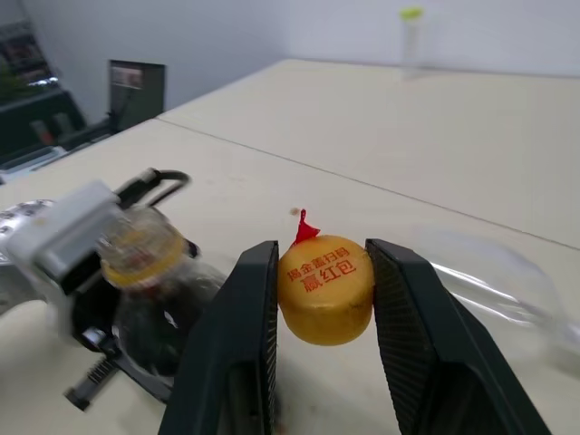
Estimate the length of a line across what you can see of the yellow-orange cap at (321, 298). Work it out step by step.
True span ≈ 3.0 cm
Endpoints: (303, 341), (347, 238)
Span in pixels = √((347 - 303)² + (341 - 238)²) = 112 px
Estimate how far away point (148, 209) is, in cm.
14.1
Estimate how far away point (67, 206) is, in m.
0.15
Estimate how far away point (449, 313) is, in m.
0.07
